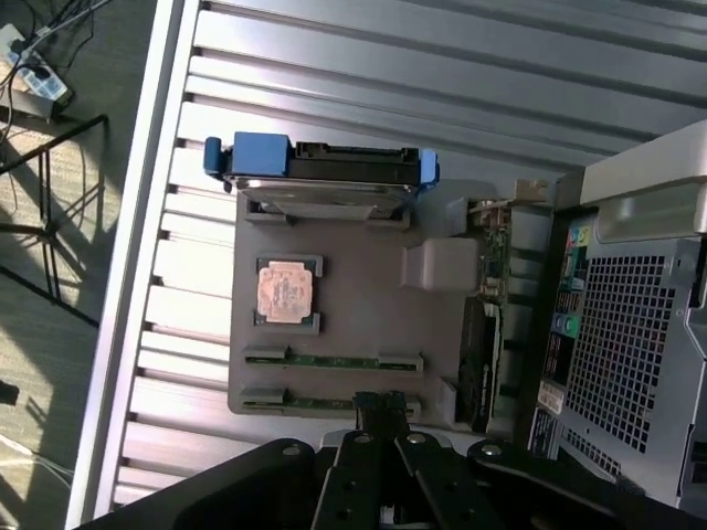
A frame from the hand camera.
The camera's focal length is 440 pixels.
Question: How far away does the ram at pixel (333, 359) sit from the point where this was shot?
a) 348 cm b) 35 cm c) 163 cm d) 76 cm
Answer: b) 35 cm

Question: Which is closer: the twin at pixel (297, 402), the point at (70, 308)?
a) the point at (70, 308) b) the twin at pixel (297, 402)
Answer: b) the twin at pixel (297, 402)

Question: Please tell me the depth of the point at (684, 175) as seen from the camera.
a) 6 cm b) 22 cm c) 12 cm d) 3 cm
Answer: b) 22 cm

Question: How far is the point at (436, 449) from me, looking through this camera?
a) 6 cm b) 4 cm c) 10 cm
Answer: c) 10 cm

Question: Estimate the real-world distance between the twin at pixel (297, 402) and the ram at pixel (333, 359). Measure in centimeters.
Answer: 5 cm

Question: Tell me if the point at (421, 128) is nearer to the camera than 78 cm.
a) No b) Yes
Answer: b) Yes

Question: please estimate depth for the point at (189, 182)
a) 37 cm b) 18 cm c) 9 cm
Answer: a) 37 cm

